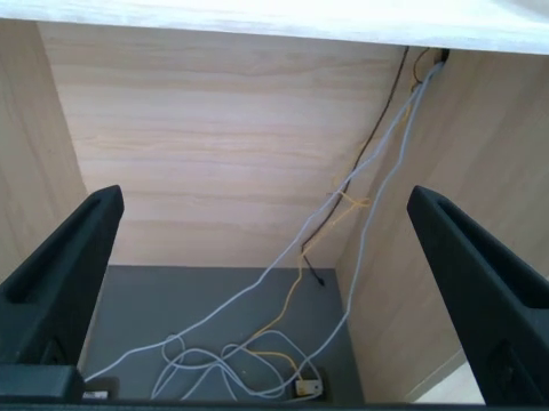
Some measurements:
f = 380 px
Quick one: the spot at pixel (183, 214) nearer the lens than the spot at pixel (466, 33)?
[a] No [b] Yes
Answer:
a
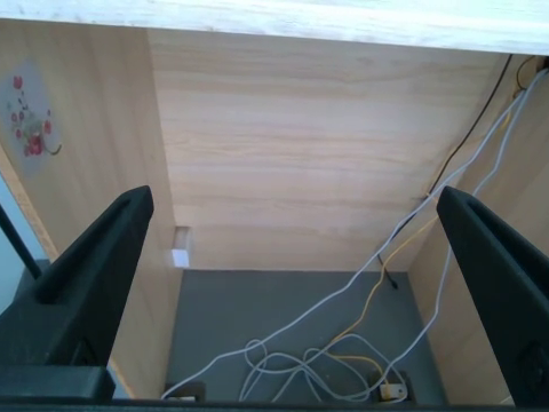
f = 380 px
Quick one: the spot at pixel (195, 272) nearer the lens than the spot at pixel (462, 203)?
[a] No [b] Yes
Answer:
a
